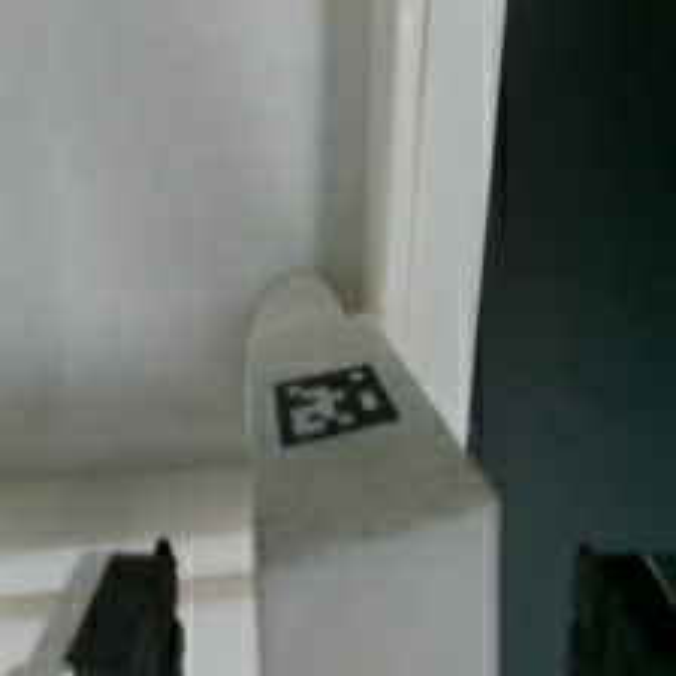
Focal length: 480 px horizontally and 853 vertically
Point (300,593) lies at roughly 2.3 inches from the camera.
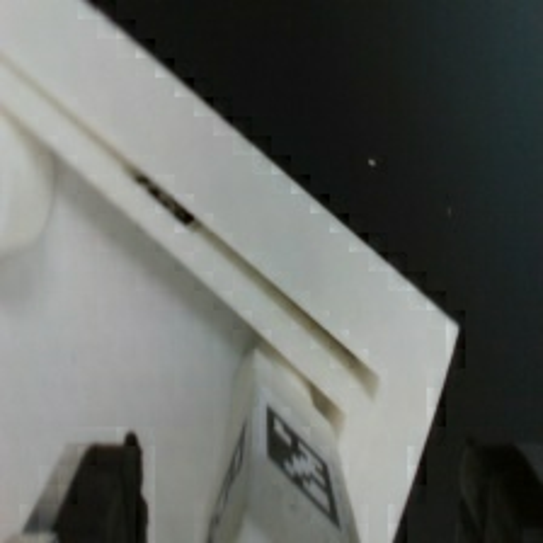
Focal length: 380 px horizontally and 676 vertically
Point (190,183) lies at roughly 4.9 inches from the camera.
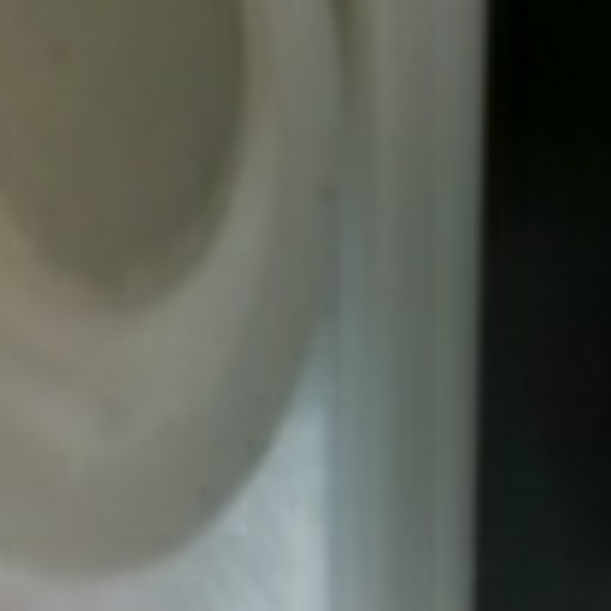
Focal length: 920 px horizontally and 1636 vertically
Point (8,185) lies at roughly 3.3 inches from the camera.
